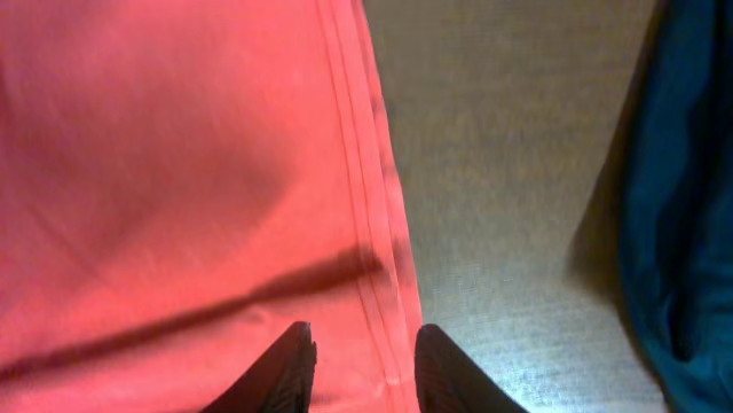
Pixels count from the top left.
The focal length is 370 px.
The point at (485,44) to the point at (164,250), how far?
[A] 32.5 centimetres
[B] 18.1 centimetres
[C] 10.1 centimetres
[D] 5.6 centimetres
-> B
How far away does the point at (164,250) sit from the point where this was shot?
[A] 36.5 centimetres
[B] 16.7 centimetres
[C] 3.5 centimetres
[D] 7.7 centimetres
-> B
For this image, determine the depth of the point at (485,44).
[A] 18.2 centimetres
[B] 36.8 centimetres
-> A
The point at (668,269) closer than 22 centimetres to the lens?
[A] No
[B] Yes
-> B
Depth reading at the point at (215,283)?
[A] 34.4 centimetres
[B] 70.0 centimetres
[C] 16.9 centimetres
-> C
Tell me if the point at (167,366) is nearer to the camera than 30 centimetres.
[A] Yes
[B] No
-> A
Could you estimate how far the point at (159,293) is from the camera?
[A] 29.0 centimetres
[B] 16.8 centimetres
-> B
